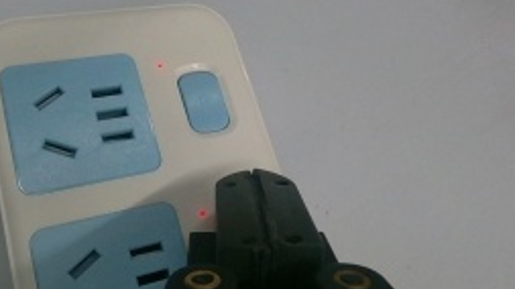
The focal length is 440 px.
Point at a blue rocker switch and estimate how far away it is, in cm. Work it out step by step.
Position in the image: (204, 98)
Edge pixels: (196, 72), (212, 131)
Span in the image = sqrt((212 - 196)**2 + (131 - 72)**2) = 61 px
Real span ~ 1.7 cm
Distance = focal length * real span / span in the image = 440 * 1.7 / 61 = 12.3 cm
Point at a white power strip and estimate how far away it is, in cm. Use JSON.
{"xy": [76, 49], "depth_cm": 11.5}
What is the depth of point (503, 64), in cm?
19.5
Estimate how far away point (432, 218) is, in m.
0.162
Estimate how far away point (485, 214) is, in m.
0.169
